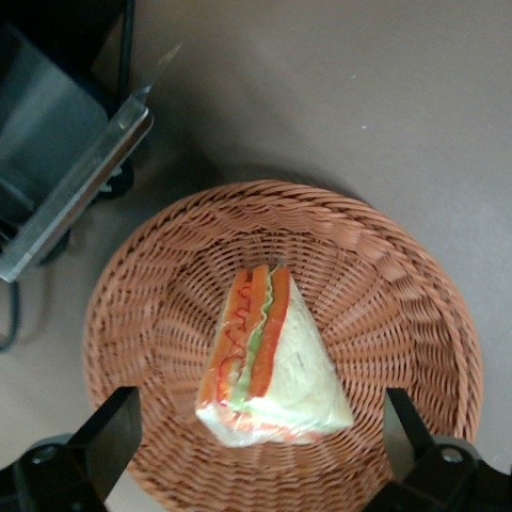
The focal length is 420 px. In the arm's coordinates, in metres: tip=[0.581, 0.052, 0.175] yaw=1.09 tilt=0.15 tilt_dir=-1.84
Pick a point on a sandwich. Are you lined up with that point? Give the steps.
Sandwich: at (264, 363)
Spot straight below the gripper: (302, 304)
Offset right in the picture ≈ -0.014 m
Offset up in the picture ≈ -0.015 m
Picture right, in the arm's axes = (cos(yaw), sin(yaw)) = (cos(1.09), sin(1.09)) = (0.462, 0.887)
Picture up, in the arm's axes = (-sin(yaw), cos(yaw)) = (-0.887, 0.462)
Move = offset right × picture right + offset up × picture up = -0.014 × (0.462, 0.887) + (-0.015) × (-0.887, 0.462) = (0.007, -0.019) m
Goal = tip + move = (0.581, 0.052) + (0.007, -0.019) = (0.588, 0.033) m
Length of the move = √(0.007² + (-0.019)²) = 0.02025 m
Lined up (within 0.02 m)? 0.02025 ≥ 0.02, so no
